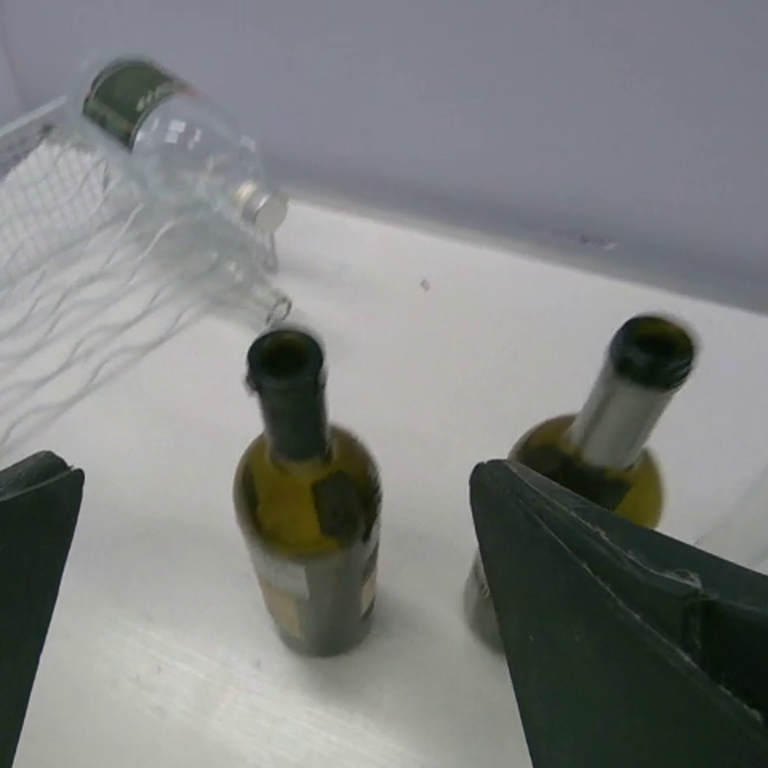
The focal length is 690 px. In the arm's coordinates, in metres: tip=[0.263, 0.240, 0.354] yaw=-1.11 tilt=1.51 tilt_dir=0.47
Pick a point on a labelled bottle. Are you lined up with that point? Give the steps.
Labelled bottle: pixel (306, 480)
Where the gripper would land if lowered straight down: (336, 747)
Gap right in the picture ≈ -0.002 m
Gap up in the picture ≈ 0.075 m
Picture right, in the arm's axes = (cos(yaw), sin(yaw)) = (cos(-1.11), sin(-1.11)) = (0.445, -0.896)
Picture up, in the arm's axes = (-sin(yaw), cos(yaw)) = (0.896, 0.445)
Move = gap right · picture right + gap up · picture up = -0.002 · (0.445, -0.896) + 0.075 · (0.896, 0.445) = (0.066, 0.035) m
Goal = tip + move = (0.263, 0.240) + (0.066, 0.035) = (0.329, 0.275) m
Distance to move = √(0.066² + 0.035²) = 0.075 m
Lined up (within 0.02 m)? 0.075 ≥ 0.02, so no
